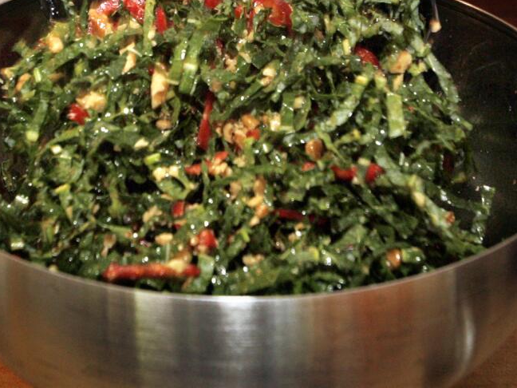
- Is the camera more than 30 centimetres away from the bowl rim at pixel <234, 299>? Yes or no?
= yes
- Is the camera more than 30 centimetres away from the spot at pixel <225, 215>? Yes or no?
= yes
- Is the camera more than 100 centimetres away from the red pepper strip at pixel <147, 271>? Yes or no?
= no
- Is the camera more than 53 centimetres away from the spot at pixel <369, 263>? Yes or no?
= yes
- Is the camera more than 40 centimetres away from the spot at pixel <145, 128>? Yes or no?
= yes
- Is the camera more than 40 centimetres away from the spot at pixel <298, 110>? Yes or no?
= yes
